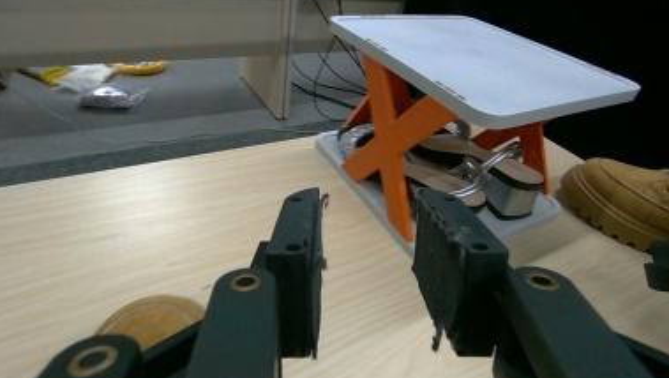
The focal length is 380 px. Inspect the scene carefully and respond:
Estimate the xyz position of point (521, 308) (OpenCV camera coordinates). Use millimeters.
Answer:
(31, 20, 63)

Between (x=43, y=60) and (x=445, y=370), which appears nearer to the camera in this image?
(x=445, y=370)

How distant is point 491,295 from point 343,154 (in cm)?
44.0

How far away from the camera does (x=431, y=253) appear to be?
9.3 centimetres

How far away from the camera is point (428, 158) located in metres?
0.532

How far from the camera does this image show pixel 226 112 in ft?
6.147

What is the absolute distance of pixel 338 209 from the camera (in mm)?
440

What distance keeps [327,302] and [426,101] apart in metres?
0.196

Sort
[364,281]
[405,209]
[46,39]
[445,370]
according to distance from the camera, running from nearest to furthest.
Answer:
[445,370] < [364,281] < [405,209] < [46,39]

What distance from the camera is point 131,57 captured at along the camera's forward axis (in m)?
1.443

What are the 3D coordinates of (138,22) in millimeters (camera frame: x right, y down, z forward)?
(-701, -598, 1377)

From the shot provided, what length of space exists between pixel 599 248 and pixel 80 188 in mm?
594

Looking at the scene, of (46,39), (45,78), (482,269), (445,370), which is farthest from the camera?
(45,78)

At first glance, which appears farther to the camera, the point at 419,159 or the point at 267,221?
the point at 419,159

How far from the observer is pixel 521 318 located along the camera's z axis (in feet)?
0.204

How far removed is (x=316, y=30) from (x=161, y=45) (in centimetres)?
63.4

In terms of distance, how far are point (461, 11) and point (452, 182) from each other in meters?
1.088

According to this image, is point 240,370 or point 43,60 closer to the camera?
point 240,370

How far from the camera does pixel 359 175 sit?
456mm

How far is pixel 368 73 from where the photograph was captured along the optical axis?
40.1 centimetres

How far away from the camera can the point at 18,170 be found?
1366mm

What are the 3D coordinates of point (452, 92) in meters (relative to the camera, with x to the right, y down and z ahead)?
(0.095, -0.077, 0.308)

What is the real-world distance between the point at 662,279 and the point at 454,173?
205 millimetres
